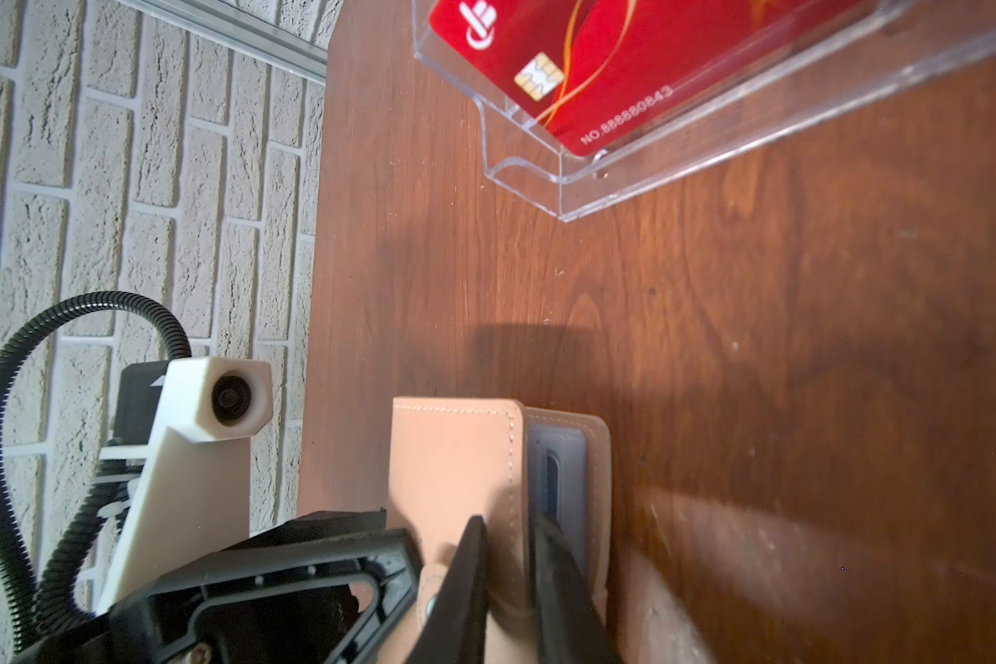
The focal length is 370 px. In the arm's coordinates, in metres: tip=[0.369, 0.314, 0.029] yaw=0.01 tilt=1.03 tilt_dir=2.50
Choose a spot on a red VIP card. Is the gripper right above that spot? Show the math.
Red VIP card: pixel (597, 63)
Where the gripper would land: (575, 518)
Gap right in the image ≈ 0.028 m
Gap up in the image ≈ 0.103 m
Image right, in the arm's axes = (cos(yaw), sin(yaw)) = (cos(0.01), sin(0.01)) = (1.000, 0.010)
Image up, in the arm's axes = (-sin(yaw), cos(yaw)) = (-0.010, 1.000)
Move = gap right × image right + gap up × image up = 0.028 × (1.000, 0.010) + 0.103 × (-0.010, 1.000) = (0.027, 0.103) m
Target = tip + move = (0.369, 0.314) + (0.027, 0.103) = (0.396, 0.417) m
Length of the move = √(0.027² + 0.103²) = 0.106 m
Lined up (within 0.02 m)? 0.106 ≥ 0.02, so no
